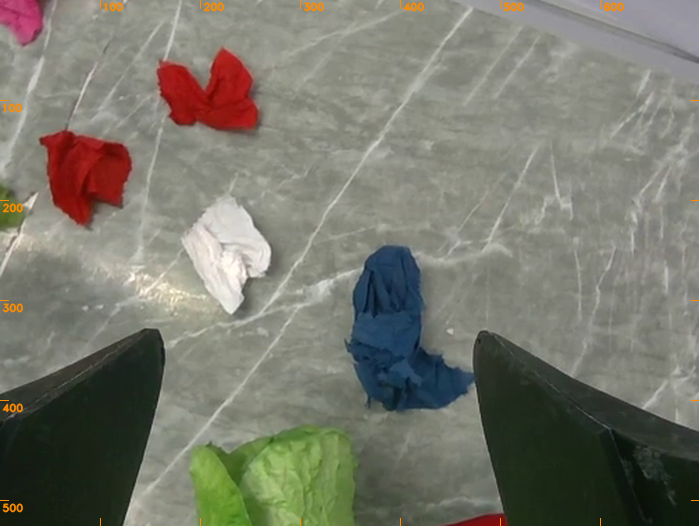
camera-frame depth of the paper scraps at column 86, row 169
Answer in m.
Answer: 0.394 m
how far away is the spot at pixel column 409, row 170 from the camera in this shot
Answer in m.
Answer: 0.438 m
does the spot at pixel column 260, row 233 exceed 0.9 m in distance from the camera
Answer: No
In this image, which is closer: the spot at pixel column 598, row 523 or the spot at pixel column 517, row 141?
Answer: The spot at pixel column 598, row 523
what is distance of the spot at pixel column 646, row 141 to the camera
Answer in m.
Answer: 0.461 m
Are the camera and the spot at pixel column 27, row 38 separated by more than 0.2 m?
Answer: Yes
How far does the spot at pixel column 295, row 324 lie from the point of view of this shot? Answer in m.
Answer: 0.407 m
